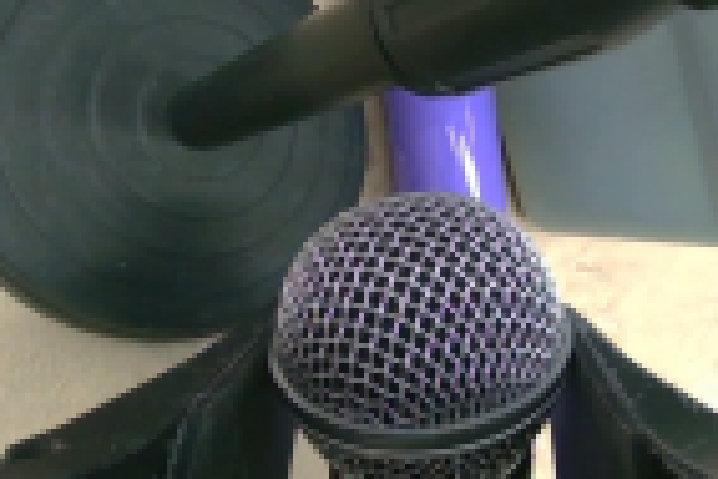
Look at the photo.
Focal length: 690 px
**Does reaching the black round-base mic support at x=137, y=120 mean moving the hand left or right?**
Left

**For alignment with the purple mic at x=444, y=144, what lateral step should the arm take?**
0.002 metres right

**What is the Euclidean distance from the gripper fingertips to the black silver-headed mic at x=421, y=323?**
0.048 metres

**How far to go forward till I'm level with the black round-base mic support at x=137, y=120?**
0.040 metres

